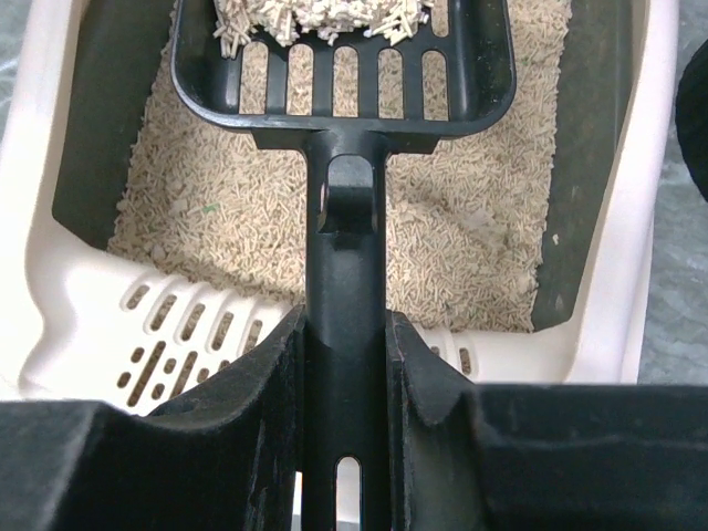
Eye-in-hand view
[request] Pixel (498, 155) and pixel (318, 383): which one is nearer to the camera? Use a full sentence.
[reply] Comparing pixel (498, 155) and pixel (318, 383), the smaller distance from the camera belongs to pixel (318, 383).
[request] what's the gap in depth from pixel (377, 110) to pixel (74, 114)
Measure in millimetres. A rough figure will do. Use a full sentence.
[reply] From the camera, pixel (74, 114) is more distant than pixel (377, 110) by 38 mm.
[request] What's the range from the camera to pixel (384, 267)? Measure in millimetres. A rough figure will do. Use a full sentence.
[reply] From the viewpoint of this photo, pixel (384, 267) is 129 mm away.
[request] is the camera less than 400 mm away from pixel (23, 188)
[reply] yes
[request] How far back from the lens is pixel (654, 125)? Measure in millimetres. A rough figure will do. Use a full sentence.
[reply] Pixel (654, 125) sits 176 mm from the camera.
